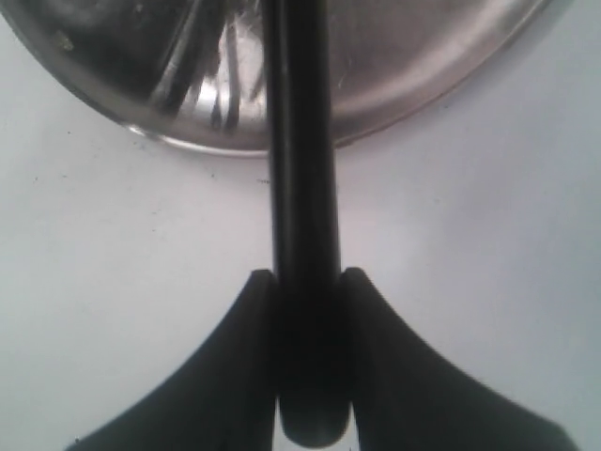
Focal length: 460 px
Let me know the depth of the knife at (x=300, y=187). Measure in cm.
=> 10.9 centimeters
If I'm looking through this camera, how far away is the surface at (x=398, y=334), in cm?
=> 8.6 centimeters
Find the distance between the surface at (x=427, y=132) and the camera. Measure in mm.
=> 194 millimeters
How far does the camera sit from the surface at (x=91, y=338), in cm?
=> 22.6 centimeters
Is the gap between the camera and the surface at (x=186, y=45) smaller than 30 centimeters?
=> Yes
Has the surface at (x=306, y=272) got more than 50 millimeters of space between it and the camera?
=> Yes
